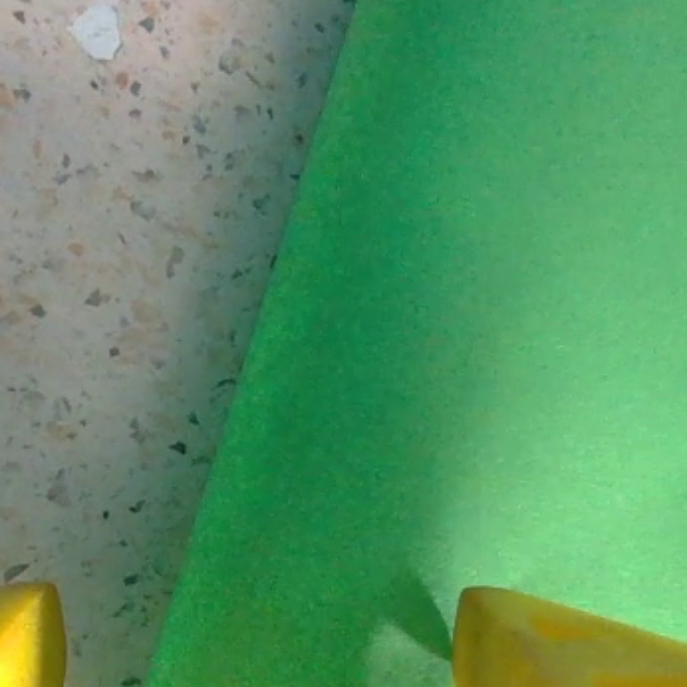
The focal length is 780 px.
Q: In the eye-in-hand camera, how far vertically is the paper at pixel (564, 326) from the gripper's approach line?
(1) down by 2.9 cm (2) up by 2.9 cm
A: 2
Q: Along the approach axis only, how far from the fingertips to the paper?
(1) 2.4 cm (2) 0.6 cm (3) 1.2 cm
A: 1
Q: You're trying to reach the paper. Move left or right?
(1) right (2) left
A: 1
